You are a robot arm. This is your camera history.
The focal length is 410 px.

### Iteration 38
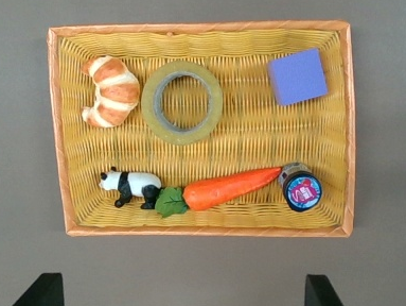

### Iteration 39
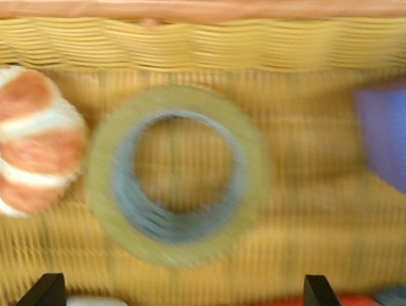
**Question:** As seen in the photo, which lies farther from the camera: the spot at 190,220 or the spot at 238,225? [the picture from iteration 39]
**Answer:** spot at 190,220

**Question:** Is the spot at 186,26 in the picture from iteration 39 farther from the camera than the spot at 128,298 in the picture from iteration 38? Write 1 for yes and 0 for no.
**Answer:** 0

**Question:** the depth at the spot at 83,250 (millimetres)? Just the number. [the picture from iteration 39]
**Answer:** 312

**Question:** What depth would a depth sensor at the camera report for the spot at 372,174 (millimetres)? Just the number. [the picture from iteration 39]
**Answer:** 287

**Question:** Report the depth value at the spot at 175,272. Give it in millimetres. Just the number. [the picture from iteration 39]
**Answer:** 310

